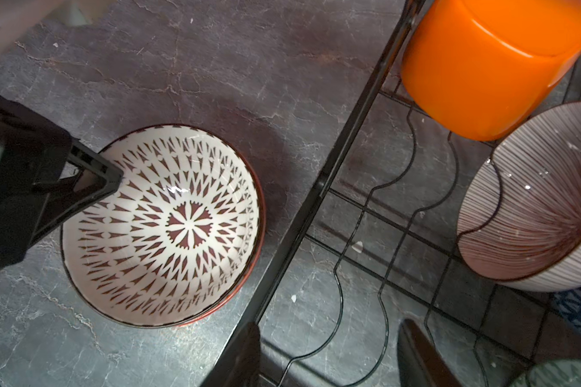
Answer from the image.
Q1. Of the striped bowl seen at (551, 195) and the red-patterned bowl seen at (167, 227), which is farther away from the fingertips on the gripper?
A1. The striped bowl

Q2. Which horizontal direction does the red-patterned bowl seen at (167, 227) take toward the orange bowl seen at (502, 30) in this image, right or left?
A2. Right

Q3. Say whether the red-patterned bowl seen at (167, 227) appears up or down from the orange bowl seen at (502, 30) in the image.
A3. Down

